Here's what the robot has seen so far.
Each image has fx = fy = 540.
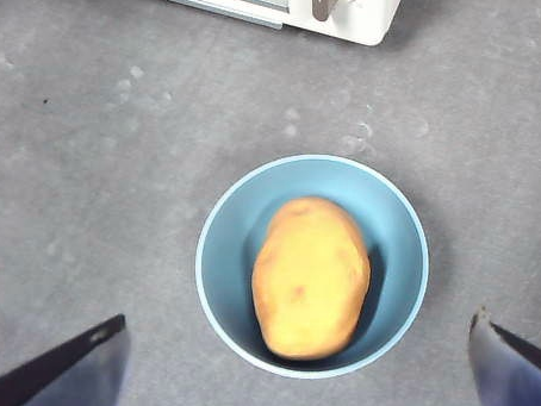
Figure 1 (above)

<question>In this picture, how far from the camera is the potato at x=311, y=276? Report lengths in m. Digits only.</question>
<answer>0.271</answer>
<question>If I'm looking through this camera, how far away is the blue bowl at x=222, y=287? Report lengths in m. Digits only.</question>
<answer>0.296</answer>
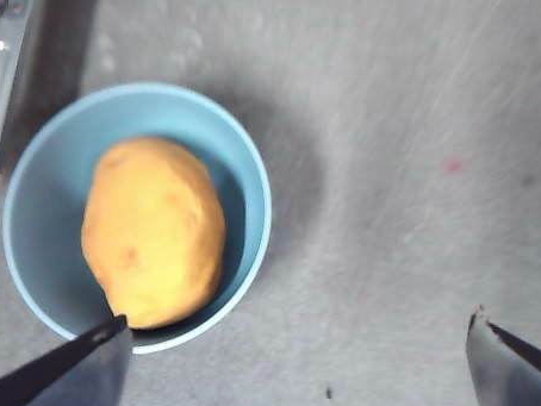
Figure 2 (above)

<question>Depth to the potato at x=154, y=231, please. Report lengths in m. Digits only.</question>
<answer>0.237</answer>
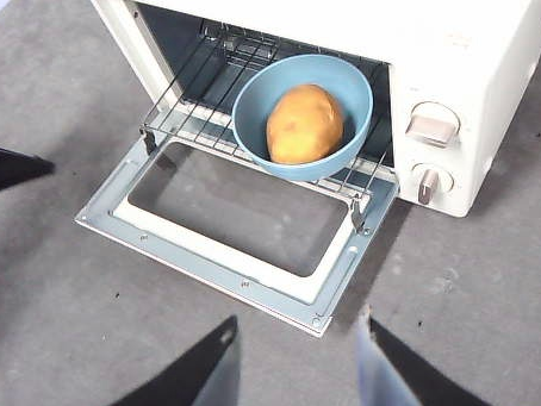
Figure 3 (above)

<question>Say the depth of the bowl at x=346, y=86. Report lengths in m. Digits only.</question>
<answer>0.467</answer>
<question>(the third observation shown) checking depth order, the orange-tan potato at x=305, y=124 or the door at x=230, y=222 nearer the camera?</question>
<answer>orange-tan potato</answer>
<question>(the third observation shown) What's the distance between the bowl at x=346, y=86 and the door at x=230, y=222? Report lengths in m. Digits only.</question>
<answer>0.196</answer>
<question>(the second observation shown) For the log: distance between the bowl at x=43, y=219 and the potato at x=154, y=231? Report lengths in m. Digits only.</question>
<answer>0.066</answer>
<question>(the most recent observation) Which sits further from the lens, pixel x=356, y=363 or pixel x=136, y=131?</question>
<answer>pixel x=136, y=131</answer>
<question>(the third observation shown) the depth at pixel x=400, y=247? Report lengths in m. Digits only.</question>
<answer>0.515</answer>
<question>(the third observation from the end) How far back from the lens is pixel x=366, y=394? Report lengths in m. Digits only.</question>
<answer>0.299</answer>
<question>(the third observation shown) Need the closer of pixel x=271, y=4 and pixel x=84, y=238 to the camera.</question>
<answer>pixel x=271, y=4</answer>
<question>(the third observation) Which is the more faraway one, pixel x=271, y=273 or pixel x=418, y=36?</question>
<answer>pixel x=271, y=273</answer>
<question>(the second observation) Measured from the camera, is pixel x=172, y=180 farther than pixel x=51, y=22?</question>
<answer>Nope</answer>
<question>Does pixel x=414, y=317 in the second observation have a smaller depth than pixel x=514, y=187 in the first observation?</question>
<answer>Yep</answer>
